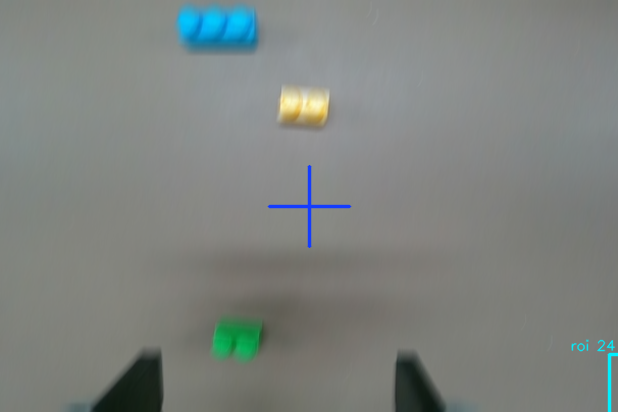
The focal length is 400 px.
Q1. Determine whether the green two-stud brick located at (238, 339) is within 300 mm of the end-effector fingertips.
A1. No

